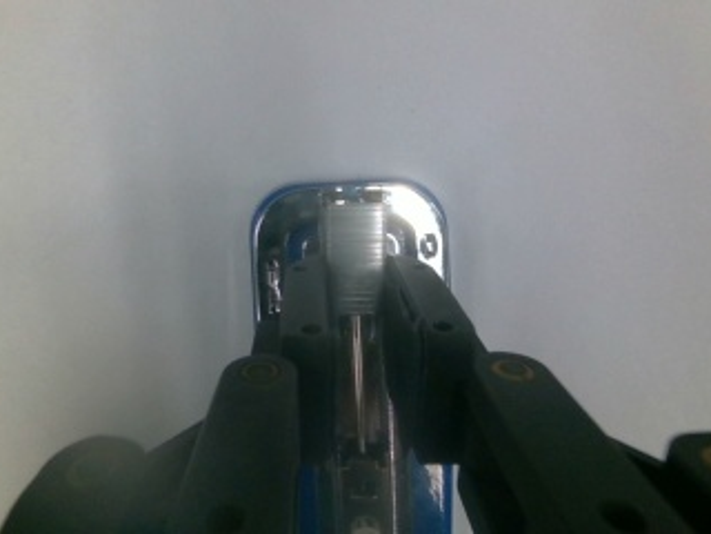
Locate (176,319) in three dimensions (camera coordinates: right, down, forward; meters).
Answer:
(-0.056, 0.016, 0.147)

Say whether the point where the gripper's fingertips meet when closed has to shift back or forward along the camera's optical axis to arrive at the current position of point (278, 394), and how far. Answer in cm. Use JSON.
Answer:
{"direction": "back", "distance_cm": 4.8}

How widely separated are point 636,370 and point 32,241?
0.192 meters

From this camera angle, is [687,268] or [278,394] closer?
[278,394]

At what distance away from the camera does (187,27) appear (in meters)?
0.147

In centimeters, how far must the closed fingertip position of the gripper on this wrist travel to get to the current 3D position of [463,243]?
5.3

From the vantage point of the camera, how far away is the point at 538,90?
15.2 centimetres

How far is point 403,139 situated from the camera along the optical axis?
0.150 m

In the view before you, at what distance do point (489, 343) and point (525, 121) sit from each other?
0.069m

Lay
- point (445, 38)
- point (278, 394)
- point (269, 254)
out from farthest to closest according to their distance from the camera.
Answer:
point (445, 38), point (269, 254), point (278, 394)

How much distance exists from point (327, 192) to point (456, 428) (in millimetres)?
70

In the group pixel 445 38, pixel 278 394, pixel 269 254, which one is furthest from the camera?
pixel 445 38

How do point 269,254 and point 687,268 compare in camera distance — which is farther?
point 687,268

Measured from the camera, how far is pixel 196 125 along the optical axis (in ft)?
0.483

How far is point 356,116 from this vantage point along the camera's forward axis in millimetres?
150

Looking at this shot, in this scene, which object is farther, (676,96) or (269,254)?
(676,96)

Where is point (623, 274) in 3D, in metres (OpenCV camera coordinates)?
(0.081, 0.002, 0.153)

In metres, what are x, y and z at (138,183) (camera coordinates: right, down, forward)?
(-0.068, -0.026, 0.146)

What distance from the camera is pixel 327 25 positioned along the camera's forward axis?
0.150 meters

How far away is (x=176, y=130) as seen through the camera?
147mm

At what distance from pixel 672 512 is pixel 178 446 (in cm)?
5.6

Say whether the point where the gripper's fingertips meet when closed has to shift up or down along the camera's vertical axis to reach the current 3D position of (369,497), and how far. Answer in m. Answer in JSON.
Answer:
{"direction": "down", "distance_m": 0.041}

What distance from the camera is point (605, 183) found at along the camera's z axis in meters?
0.153

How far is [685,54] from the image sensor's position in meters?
0.154

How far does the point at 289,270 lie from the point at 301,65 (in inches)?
3.24

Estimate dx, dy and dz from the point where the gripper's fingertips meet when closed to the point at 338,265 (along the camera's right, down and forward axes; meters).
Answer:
(-0.002, -0.007, -0.013)

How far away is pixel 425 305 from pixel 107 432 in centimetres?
11.9
